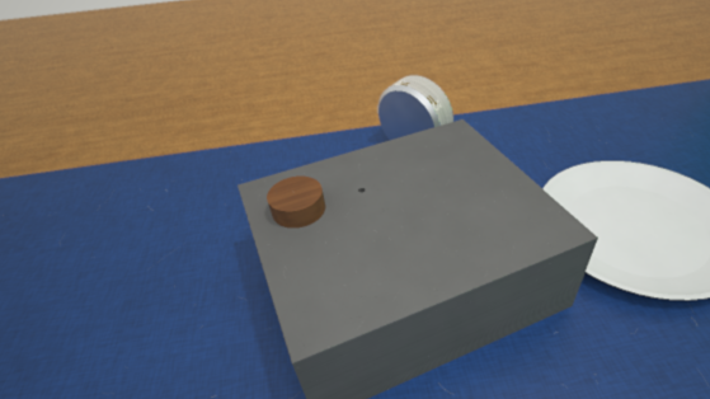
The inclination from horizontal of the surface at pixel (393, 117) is 90 degrees.
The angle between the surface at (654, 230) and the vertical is 90 degrees.
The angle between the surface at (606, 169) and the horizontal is 23 degrees.
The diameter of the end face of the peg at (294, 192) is 4 cm.
